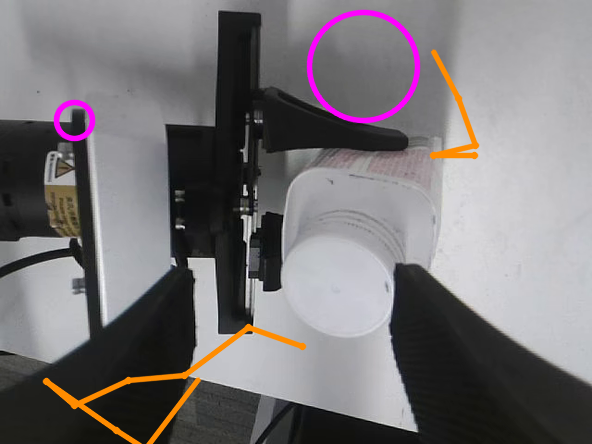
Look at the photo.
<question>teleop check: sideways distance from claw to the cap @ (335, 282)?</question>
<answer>1.4 cm to the right</answer>
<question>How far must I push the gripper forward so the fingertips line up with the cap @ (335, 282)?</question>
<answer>~2.3 cm</answer>
